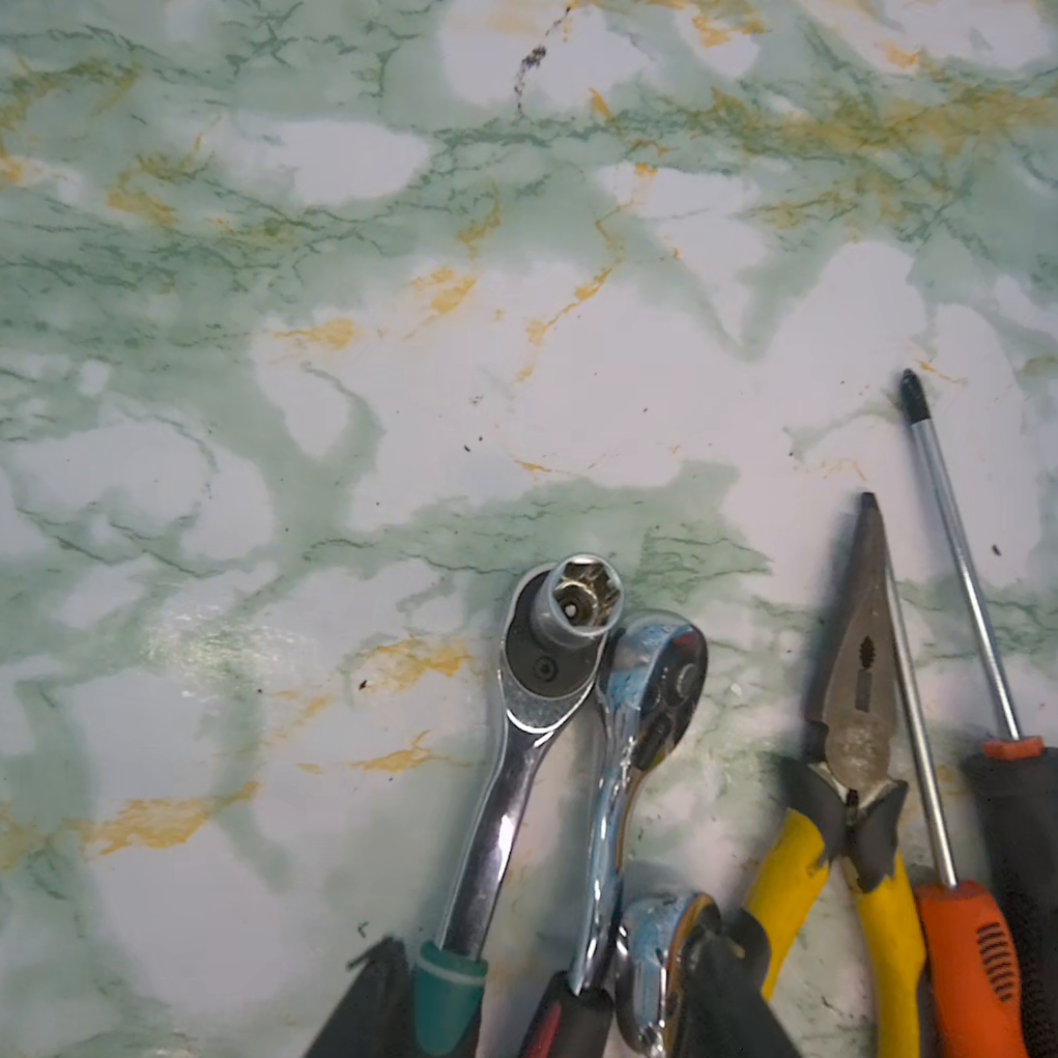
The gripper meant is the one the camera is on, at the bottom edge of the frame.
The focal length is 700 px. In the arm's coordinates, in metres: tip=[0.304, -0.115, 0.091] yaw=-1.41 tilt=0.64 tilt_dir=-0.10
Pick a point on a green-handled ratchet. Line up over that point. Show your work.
Green-handled ratchet: at (513, 774)
Spot straight below the gripper: (485, 855)
Gap right in the picture ≈ 0.006 m
Gap up in the picture ≈ 0.018 m
Picture right, in the arm's axes = (cos(yaw), sin(yaw)) = (cos(-1.41), sin(-1.41)) = (0.160, -0.987)
Picture up, in the arm's axes = (-sin(yaw), cos(yaw)) = (0.987, 0.160)
Move = gap right × picture right + gap up × picture up = 0.006 × (0.160, -0.987) + 0.018 × (0.987, 0.160) = (0.019, -0.003) m
Target = tip + move = (0.304, -0.115) + (0.019, -0.003) = (0.323, -0.118) m
Length of the move = √(0.019² + (-0.003)²) = 0.019 m
Lined up already (within 0.02 m)? 0.019 < 0.02, so yes
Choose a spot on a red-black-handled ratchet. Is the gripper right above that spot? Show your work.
Red-black-handled ratchet: at (642, 732)
Spot straight below the gripper: (485, 855)
Gap right in the picture ≈ 0.035 m
Gap up in the picture ≈ 0.028 m
Picture right, in the arm's axes = (cos(yaw), sin(yaw)) = (cos(-1.41), sin(-1.41)) = (0.160, -0.987)
Picture up, in the arm's axes = (-sin(yaw), cos(yaw)) = (0.987, 0.160)
Move = gap right × picture right + gap up × picture up = 0.035 × (0.160, -0.987) + 0.028 × (0.987, 0.160) = (0.033, -0.030) m
Target = tip + move = (0.304, -0.115) + (0.033, -0.030) = (0.337, -0.145) m
Length of the move = √(0.033² + (-0.030)²) = 0.045 m
Lined up (within 0.02 m)? 0.045 ≥ 0.02, so no
